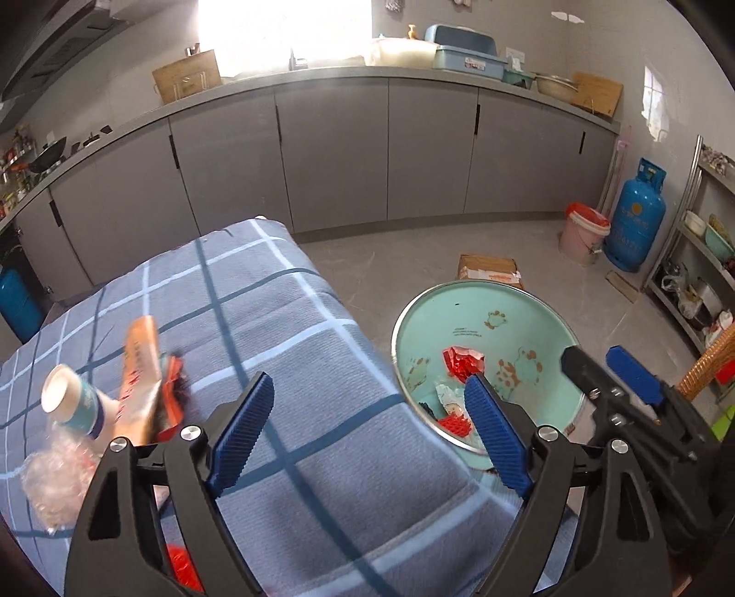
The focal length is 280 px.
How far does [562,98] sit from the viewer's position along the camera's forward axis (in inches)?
37.55

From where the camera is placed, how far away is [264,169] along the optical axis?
0.961 m

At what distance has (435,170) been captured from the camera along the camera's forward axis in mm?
1131

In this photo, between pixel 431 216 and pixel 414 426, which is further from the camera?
pixel 431 216

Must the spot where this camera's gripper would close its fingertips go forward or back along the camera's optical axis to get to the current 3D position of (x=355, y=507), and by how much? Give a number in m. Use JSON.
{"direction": "forward", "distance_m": 0.027}

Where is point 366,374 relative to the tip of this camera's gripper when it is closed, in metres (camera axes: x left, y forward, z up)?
(0.001, 0.106, -0.028)

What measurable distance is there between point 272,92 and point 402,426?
1.069 metres

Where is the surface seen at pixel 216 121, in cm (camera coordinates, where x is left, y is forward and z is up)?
(55.4, 77.0, 65.6)

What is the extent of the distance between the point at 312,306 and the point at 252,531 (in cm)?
22.6

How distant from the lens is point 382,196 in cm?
117.3

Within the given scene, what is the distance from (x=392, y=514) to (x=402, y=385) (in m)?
0.110

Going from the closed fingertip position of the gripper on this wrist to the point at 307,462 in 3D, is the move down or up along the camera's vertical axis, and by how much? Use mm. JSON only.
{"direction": "down", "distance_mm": 85}

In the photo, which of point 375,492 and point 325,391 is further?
point 325,391

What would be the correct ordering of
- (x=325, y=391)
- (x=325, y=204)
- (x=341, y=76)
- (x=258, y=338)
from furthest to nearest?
(x=325, y=204)
(x=341, y=76)
(x=258, y=338)
(x=325, y=391)

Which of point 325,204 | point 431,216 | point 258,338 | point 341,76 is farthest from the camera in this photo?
point 431,216

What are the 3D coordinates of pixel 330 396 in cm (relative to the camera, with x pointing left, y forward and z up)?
(3.1, 22.3, -7.8)

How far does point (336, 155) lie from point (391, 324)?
678 mm

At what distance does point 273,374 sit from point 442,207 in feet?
4.065

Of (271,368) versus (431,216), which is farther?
(431,216)

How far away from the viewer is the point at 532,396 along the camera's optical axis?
322mm

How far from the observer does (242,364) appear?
247 mm

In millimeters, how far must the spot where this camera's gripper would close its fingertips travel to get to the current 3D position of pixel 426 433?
101

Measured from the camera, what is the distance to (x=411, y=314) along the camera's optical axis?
0.303m

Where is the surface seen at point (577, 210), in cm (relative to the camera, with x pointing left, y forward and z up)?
(-106.0, 109.2, 46.2)

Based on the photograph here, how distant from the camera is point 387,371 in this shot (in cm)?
24.4

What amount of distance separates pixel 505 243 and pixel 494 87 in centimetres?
76.5

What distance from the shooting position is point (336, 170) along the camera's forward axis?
1045mm
